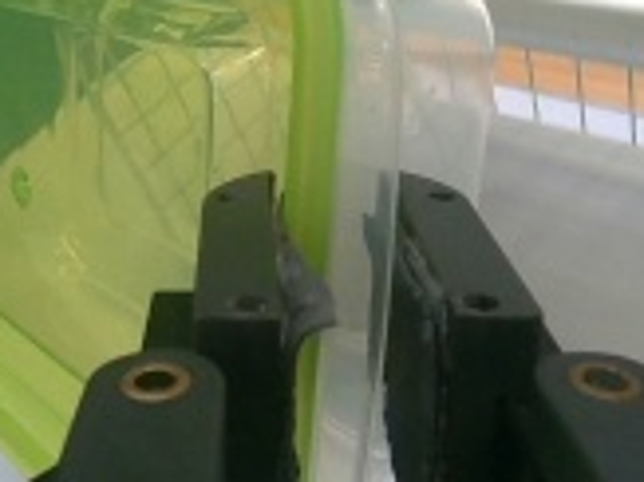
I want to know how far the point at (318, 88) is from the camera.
about 9.2 centimetres

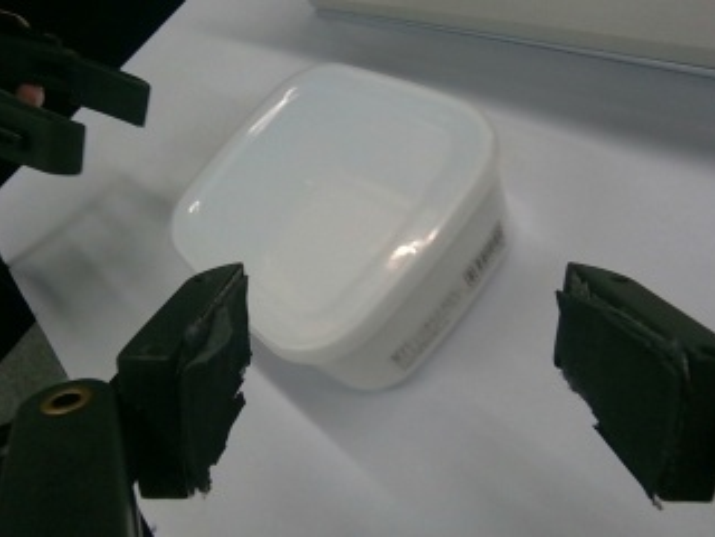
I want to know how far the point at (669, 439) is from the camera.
about 6.9 centimetres

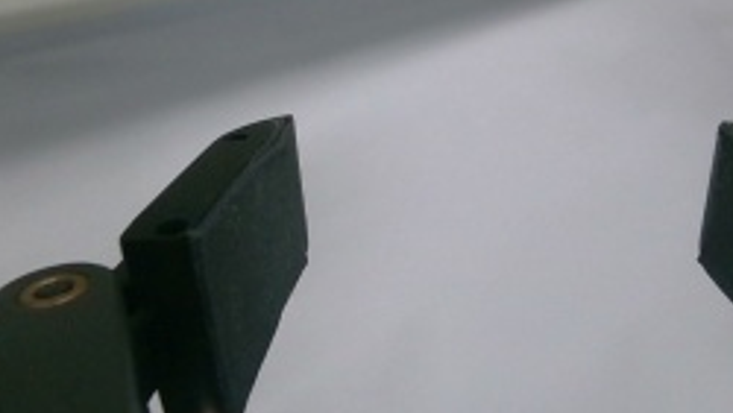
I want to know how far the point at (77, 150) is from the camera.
about 20.7 centimetres

